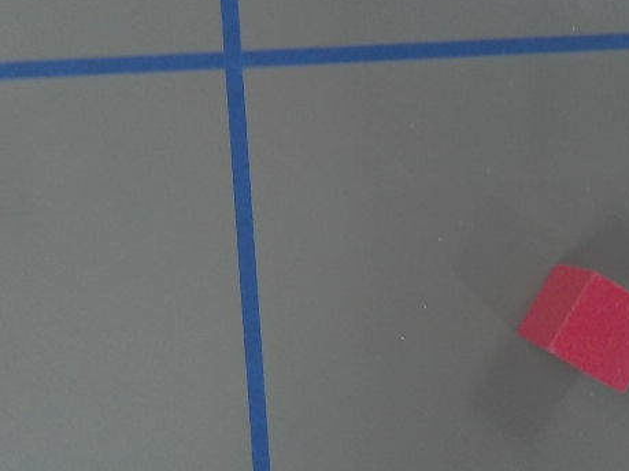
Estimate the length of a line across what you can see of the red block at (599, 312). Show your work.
Physical size ≈ 4.8 cm
Edges: (570, 362), (616, 284)
Size in pixels = sqrt((616 - 570)^2 + (362 - 284)^2) = 91 px
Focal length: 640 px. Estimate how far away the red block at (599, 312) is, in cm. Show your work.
Distance from the camera = focal length * physical size / size in pixels = 640 * 4.8 / 91 = 33.8 cm
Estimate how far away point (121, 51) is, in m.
0.359
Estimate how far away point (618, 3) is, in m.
0.384
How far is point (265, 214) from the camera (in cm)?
37.0
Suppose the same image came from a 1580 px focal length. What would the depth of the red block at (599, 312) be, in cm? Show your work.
Distance from the camera = focal length * physical size / size in pixels = 1580 * 4.8 / 91 = 83.3 cm
